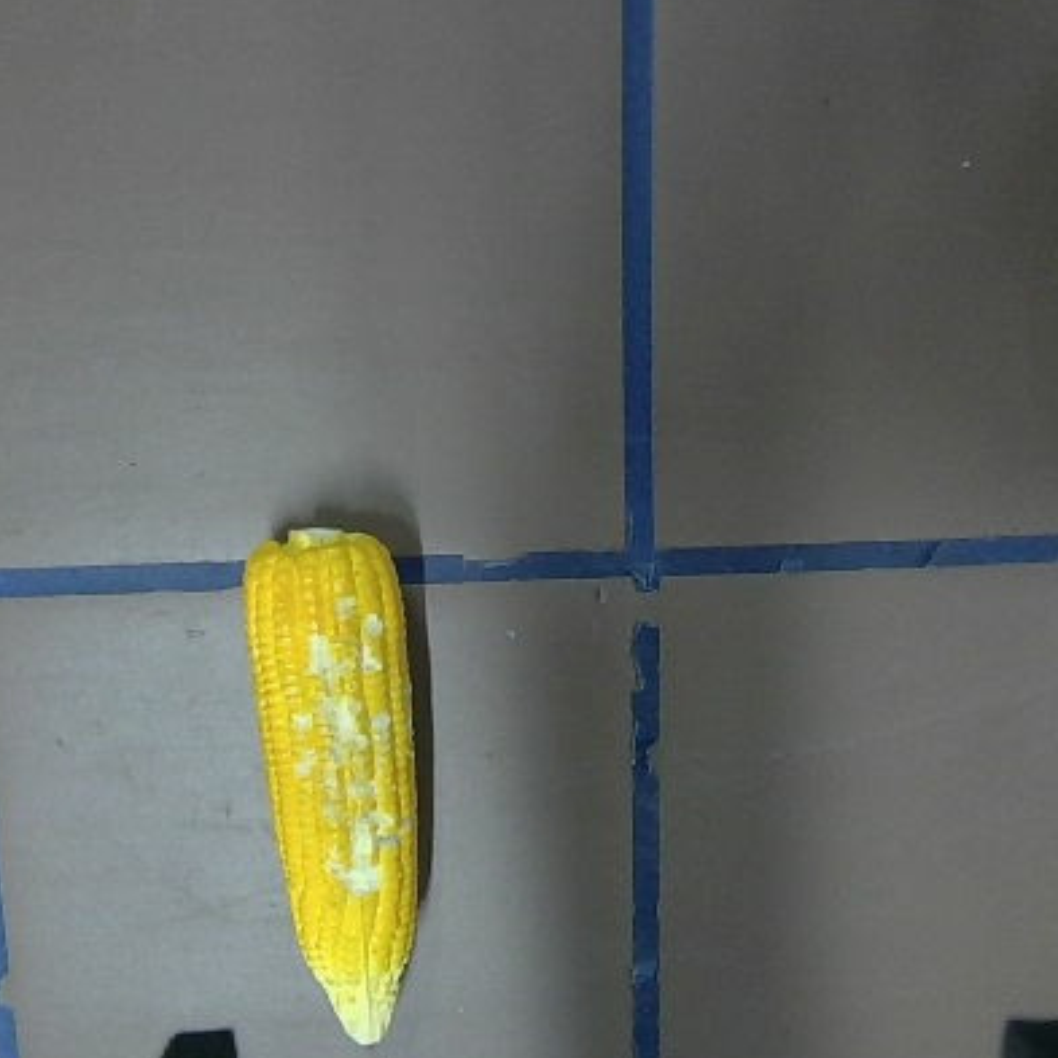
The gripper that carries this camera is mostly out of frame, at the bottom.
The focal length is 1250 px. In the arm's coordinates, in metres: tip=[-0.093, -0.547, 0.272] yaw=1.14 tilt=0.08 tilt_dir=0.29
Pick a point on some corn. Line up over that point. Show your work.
Corn: pixel (324, 604)
Spot straight below the gripper: (511, 633)
Error right in the image ~ -0.060 m
Error up in the image ~ 0.021 m
Image right, in the arm's axes = (cos(yaw), sin(yaw)) = (cos(1.14), sin(1.14)) = (0.418, 0.909)
Image up, in the arm's axes = (-sin(yaw), cos(yaw)) = (-0.909, 0.418)
Move = error right * image right + error up * image up = -0.060 * (0.418, 0.909) + 0.021 * (-0.909, 0.418) = (-0.044, -0.046) m
New position = tip + move = (-0.093, -0.547) + (-0.044, -0.046) = (-0.137, -0.593) m
Length of the move = sqrt((-0.044)**2 + (-0.046)**2) = 0.064 m
Already lined up (within 0.02 m)? 0.064 >= 0.02, so no
